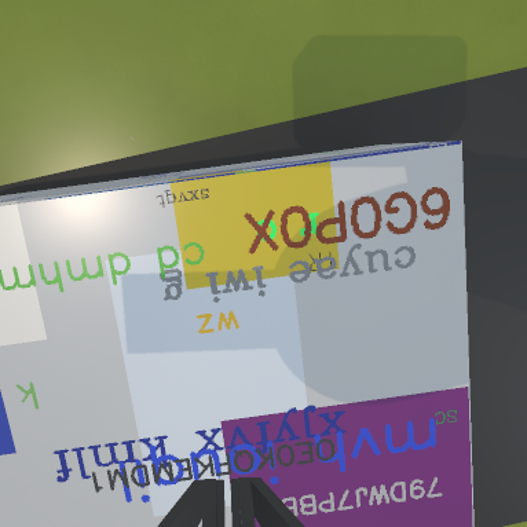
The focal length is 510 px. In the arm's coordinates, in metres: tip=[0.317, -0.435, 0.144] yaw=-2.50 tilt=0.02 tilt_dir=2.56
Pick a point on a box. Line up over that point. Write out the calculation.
Box: at (194, 343)
Where the gripper would land: (221, 342)
Gap right in the picture ~ -0.007 m
Gap up in the picture ~ 0.000 m
Picture right, in the arm's axes = (cos(yaw), sin(yaw)) = (cos(-2.50), sin(-2.50)) = (-0.801, -0.598)
Picture up, in the arm's axes = (-sin(yaw), cos(yaw)) = (0.598, -0.801)
Move = gap right * picture right + gap up * picture up = -0.007 * (-0.801, -0.598) + 0.000 * (0.598, -0.801) = (0.006, 0.004) m
Target = tip + move = (0.317, -0.435) + (0.006, 0.004) = (0.323, -0.431) m
Length of the move = sqrt(0.006**2 + 0.004**2) = 0.007 m
Lined up before the move (within 0.02 m)? 0.007 < 0.02, so yes
